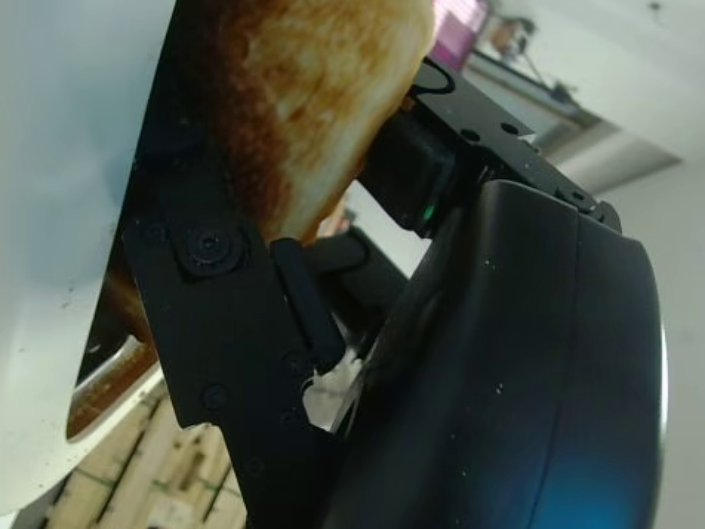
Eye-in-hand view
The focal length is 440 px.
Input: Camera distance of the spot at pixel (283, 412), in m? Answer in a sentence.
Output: In camera coordinates, the spot at pixel (283, 412) has a depth of 0.069m.
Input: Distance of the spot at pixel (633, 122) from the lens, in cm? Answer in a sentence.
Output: The range from the camera to the spot at pixel (633, 122) is 300.4cm.
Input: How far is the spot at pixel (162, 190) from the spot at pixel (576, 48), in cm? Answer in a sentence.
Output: The direct distance between the spot at pixel (162, 190) and the spot at pixel (576, 48) works out to 322.7cm.
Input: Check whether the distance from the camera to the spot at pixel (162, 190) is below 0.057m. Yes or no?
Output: no
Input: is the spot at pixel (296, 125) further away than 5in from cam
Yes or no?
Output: no
